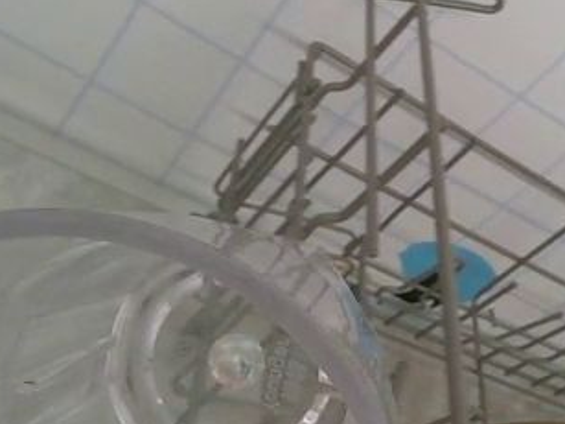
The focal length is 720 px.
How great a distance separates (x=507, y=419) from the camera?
55.2 cm

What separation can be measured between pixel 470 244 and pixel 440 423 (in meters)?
0.149

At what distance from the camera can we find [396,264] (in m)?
0.581

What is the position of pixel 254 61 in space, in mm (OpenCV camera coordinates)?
(-16, -94, 463)

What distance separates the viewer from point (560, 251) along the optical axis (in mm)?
554

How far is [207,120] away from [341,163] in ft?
0.314

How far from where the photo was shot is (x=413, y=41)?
1.441 ft

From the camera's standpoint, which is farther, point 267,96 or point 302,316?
point 267,96

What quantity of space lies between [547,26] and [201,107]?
0.746 feet

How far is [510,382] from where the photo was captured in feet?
1.899

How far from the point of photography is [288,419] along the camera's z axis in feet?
0.569

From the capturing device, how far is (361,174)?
512 mm

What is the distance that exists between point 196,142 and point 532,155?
0.771 feet

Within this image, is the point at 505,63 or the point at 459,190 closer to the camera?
the point at 505,63

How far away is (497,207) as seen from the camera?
0.527m

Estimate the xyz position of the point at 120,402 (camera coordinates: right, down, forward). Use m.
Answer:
(-0.038, 0.045, 0.176)

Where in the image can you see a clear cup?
[151,413]
